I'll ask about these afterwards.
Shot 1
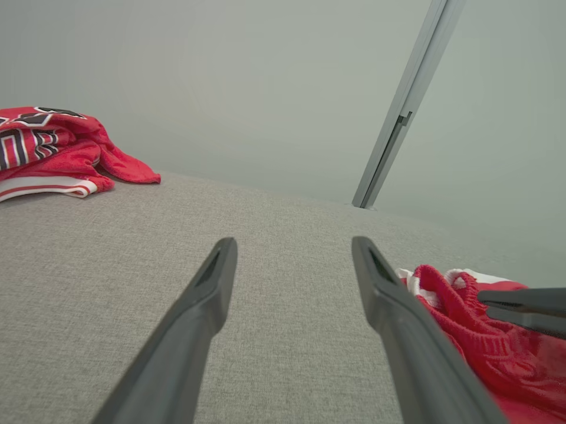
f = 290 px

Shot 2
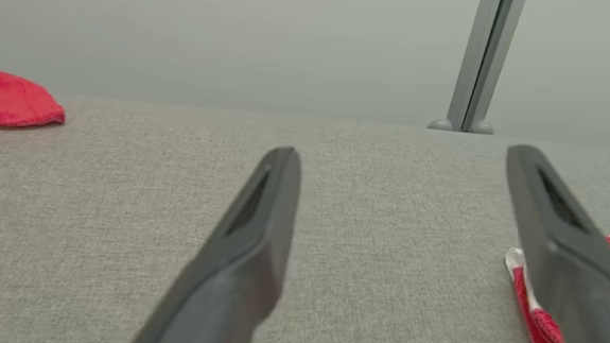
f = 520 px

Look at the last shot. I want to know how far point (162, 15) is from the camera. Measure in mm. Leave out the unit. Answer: 659
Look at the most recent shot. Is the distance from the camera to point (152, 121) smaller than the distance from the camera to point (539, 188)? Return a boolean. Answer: False
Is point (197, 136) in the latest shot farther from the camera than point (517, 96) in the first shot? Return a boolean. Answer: False
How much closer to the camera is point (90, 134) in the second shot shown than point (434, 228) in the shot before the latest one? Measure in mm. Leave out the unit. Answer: 75
